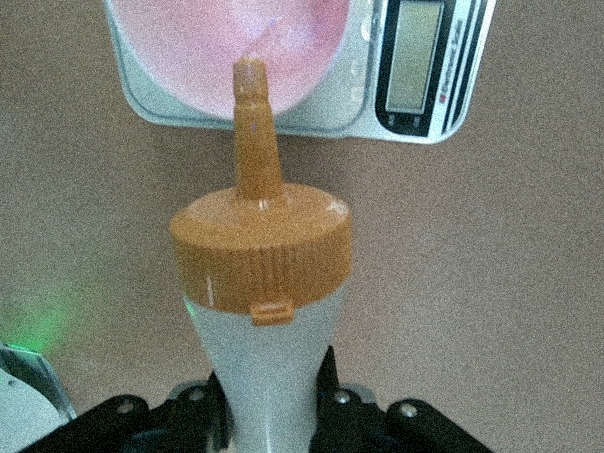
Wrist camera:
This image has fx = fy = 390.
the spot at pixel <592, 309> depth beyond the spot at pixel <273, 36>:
0.083 m
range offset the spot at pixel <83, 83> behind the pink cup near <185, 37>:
0.064 m
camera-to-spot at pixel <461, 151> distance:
0.247 m
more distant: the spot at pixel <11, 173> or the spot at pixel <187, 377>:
the spot at pixel <187, 377>
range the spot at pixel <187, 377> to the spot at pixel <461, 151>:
0.380 m
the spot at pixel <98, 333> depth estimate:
0.429 m
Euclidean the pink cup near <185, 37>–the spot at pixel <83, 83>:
0.111 m
